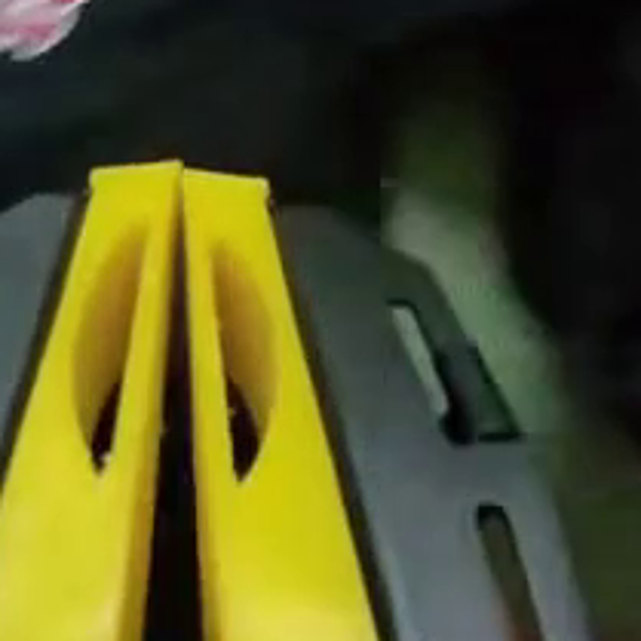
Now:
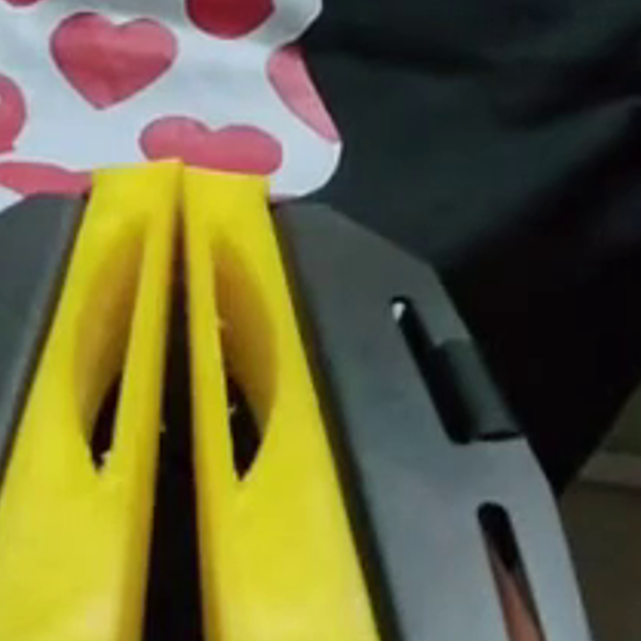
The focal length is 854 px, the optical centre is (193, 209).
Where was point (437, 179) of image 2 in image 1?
out of view
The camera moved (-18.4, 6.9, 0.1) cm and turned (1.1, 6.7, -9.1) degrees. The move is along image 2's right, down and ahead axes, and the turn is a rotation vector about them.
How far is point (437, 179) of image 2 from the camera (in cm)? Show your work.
Match in image 1: out of view, so can't triangulate
Estimated depth ≈ 25.2 cm
